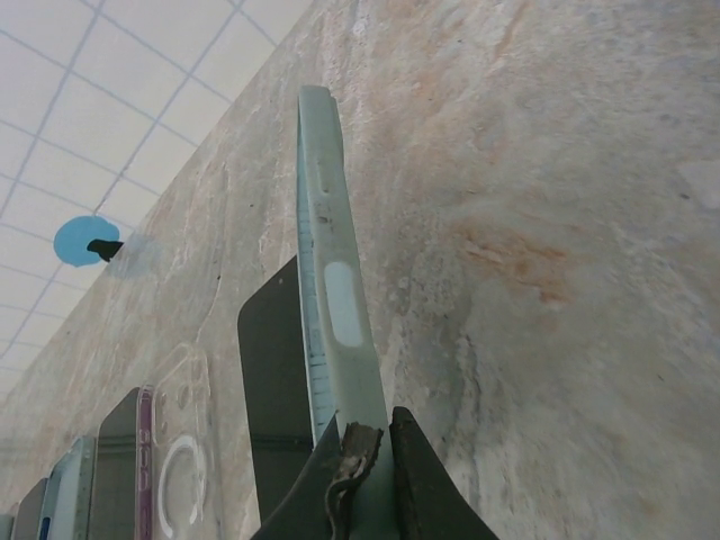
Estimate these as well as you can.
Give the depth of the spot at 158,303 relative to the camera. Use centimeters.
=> Estimated at 37.3 cm.
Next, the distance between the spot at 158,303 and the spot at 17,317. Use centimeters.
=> They're about 34.5 cm apart.
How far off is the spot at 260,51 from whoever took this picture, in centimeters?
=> 39.4 cm.
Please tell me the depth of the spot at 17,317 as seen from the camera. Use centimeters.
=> It's about 57.2 cm away.
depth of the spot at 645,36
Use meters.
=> The camera is 0.151 m from the spot at 645,36.
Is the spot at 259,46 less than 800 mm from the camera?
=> Yes
